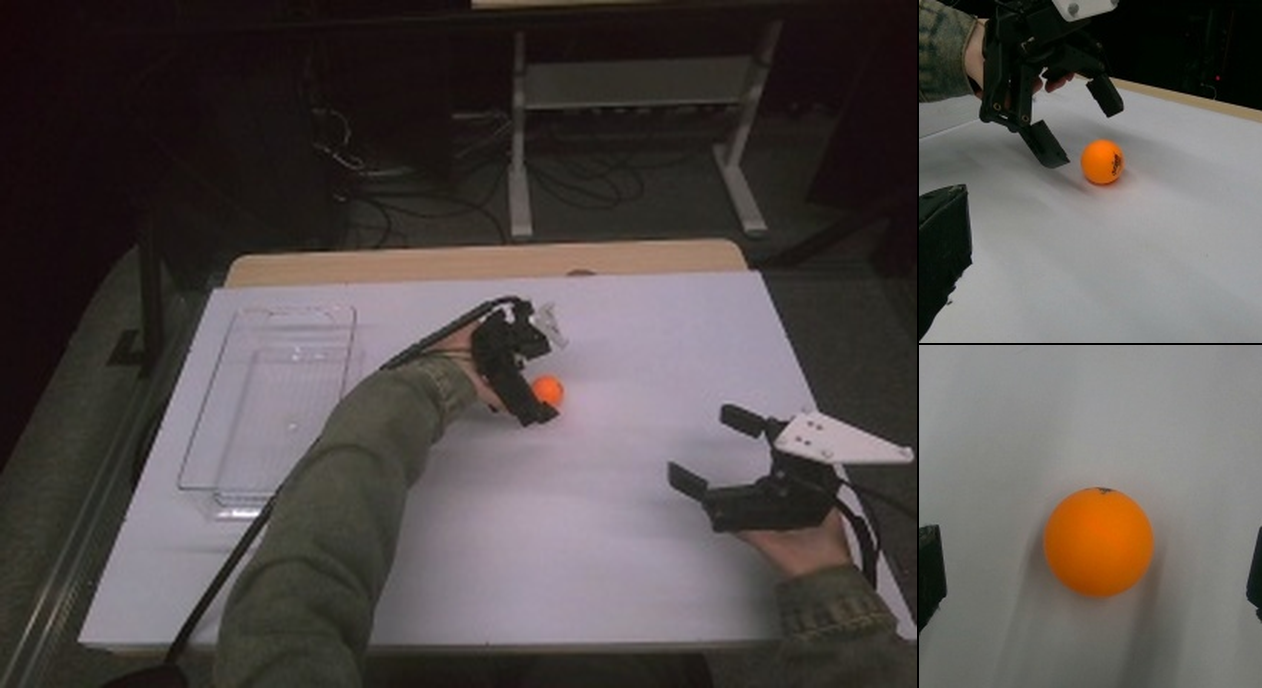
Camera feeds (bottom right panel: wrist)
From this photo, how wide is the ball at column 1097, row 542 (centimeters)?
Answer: 3.9 centimetres
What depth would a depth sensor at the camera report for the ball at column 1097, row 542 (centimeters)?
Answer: Roughly 10.5 centimetres.
